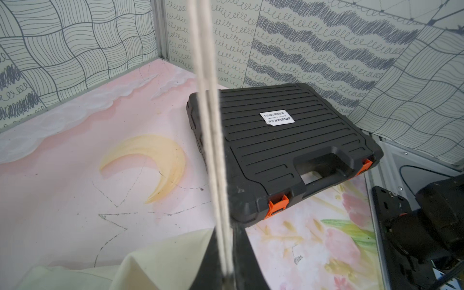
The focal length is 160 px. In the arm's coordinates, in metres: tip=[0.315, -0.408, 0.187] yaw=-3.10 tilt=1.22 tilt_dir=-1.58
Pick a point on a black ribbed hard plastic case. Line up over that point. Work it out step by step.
Black ribbed hard plastic case: at (289, 141)
Going straight down, the gripper lands at: (213, 272)
Gap right in the image ≈ 0.132 m
Gap up in the image ≈ 0.185 m
Image right, in the arm's axes = (cos(yaw), sin(yaw)) = (cos(-3.10), sin(-3.10)) = (-0.999, -0.042)
Image up, in the arm's axes = (-sin(yaw), cos(yaw)) = (0.042, -0.999)
Move = gap right × image right + gap up × image up = 0.132 × (-0.999, -0.042) + 0.185 × (0.042, -0.999) = (-0.124, -0.190) m
Target = tip + move = (0.315, -0.408) + (-0.124, -0.190) = (0.191, -0.598) m
Length of the move = √((-0.124)² + (-0.190)²) = 0.227 m
Lined up before moving (within 0.02 m)? 0.227 ≥ 0.02, so no
